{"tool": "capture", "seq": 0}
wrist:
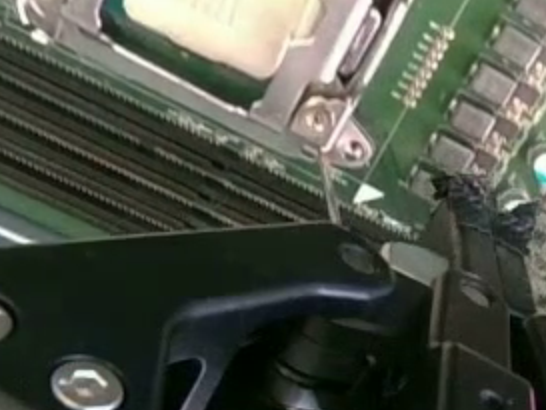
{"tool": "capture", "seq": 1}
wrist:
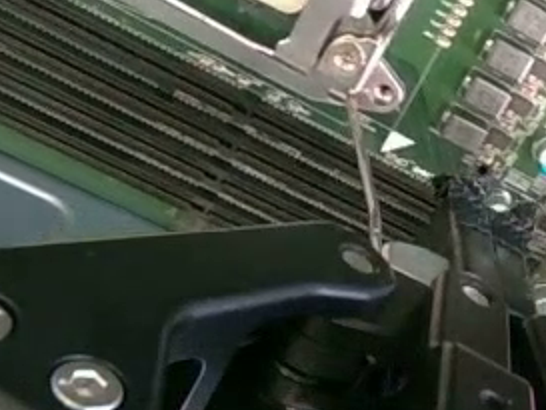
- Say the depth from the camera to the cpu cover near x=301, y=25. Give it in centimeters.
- 18.9cm.
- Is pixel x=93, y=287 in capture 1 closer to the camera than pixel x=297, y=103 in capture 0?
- Yes.
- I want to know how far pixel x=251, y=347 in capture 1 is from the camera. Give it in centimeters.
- 10.9cm.
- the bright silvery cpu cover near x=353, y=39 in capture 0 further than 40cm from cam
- No.
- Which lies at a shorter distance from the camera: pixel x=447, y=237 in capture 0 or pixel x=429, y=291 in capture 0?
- Pixel x=429, y=291 in capture 0.
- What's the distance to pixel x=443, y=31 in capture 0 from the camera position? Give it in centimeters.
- 19.3cm.
